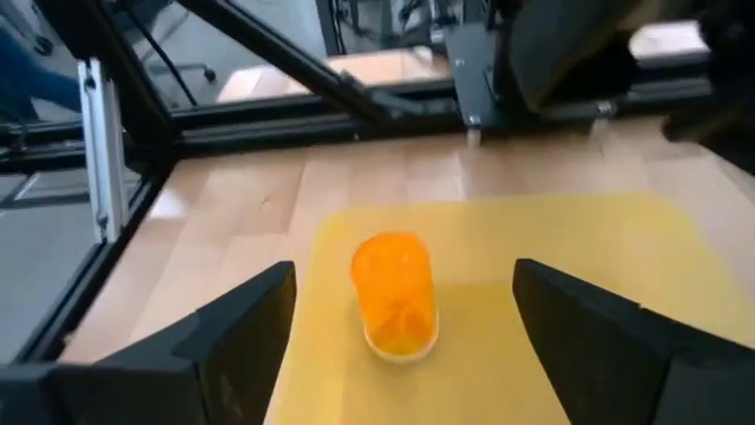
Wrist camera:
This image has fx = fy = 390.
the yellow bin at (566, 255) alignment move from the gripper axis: Right: 11 cm, down: 6 cm.
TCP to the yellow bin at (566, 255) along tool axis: 13 cm.
